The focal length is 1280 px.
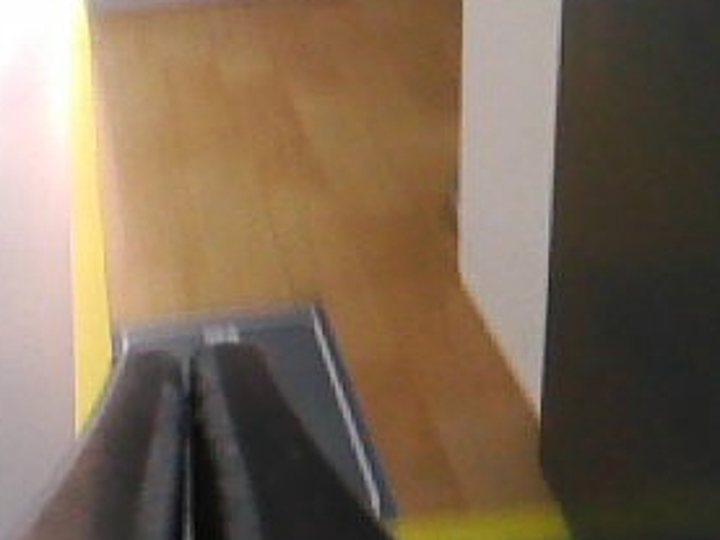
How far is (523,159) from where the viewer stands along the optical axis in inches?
57.07

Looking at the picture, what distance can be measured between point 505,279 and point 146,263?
0.487m

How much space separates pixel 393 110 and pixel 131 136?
427mm

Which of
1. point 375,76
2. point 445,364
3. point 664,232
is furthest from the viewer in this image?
point 375,76

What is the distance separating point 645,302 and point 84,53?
146.2 cm

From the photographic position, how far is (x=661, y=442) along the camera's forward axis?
1.138 metres

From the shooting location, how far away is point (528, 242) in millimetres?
1476

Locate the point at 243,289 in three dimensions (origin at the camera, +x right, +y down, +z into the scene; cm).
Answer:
(-15.3, 2.7, 169.1)

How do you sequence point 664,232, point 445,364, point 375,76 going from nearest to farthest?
point 664,232 → point 445,364 → point 375,76

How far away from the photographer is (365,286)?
5.544 feet

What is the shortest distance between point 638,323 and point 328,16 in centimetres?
138.5

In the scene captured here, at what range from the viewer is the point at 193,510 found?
0.310ft

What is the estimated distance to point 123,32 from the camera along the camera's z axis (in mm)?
2394

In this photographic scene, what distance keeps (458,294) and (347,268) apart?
0.153 meters

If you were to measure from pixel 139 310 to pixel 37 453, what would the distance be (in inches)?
11.26

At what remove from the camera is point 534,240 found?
1.455 meters

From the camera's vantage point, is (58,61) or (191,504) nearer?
(191,504)

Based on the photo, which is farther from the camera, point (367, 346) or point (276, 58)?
point (276, 58)

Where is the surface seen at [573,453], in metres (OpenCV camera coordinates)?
(0.205, 0.178, 1.354)

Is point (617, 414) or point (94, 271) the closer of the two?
point (617, 414)

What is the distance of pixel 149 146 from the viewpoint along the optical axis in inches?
79.45

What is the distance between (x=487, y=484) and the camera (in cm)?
141.4

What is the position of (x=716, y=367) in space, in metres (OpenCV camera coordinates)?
(0.259, 0.069, 1.020)
